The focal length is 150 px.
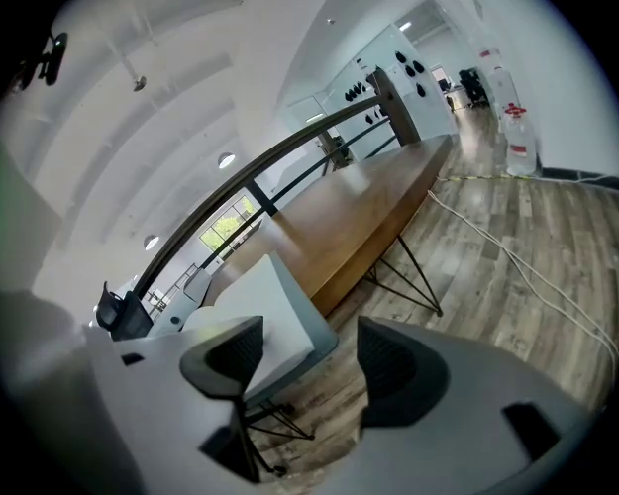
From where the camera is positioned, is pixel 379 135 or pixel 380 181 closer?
pixel 380 181

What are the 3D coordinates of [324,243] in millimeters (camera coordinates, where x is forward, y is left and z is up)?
(178, -18, 5)

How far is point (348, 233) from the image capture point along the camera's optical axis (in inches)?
6.32

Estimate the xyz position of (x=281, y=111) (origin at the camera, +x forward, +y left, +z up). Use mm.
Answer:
(2561, 620, 3017)

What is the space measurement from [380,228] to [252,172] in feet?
2.534

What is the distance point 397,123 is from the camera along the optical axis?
1.010 meters

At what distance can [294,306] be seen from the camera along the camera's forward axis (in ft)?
0.378

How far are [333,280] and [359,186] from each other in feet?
0.649

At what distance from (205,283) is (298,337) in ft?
1.657

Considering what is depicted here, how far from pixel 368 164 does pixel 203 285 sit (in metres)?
0.609

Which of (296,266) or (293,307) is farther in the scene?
(296,266)

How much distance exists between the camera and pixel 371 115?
2593mm

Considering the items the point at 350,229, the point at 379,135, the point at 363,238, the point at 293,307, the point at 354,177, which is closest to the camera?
the point at 293,307

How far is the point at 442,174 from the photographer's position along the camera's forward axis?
3.868 ft

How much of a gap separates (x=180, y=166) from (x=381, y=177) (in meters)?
5.431

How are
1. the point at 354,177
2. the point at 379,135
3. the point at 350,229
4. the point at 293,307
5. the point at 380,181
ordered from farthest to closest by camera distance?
1. the point at 379,135
2. the point at 354,177
3. the point at 380,181
4. the point at 350,229
5. the point at 293,307

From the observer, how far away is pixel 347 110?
80.5 cm

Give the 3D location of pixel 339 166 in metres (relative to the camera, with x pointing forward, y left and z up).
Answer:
(2.422, -0.529, 1.439)

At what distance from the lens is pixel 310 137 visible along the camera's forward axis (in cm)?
77.6

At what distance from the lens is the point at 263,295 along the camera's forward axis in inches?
6.09

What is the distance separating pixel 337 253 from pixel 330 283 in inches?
1.28

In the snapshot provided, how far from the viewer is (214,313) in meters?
0.204

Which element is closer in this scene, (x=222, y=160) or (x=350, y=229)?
(x=350, y=229)
